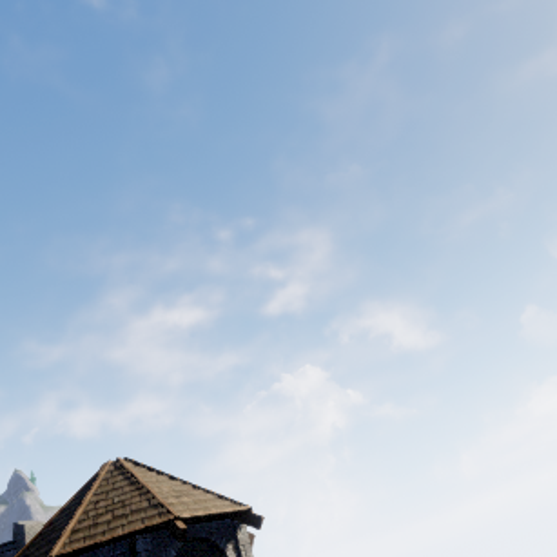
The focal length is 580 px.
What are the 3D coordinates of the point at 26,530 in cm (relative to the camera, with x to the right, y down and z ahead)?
(-1431, 1404, 3600)

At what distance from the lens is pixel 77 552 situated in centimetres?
1265

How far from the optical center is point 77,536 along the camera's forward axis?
13.1 m

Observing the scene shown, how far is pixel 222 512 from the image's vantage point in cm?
1420

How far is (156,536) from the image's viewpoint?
13.4 metres

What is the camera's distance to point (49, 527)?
14.7 metres

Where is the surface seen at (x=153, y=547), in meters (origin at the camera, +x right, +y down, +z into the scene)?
(-2.57, 5.48, 13.10)

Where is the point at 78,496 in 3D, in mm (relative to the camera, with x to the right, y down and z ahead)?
(-4873, 5215, 15359)

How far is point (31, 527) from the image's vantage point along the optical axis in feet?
119

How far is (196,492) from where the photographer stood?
15228mm

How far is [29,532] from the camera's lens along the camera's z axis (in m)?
36.1

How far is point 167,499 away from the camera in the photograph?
14.1 m
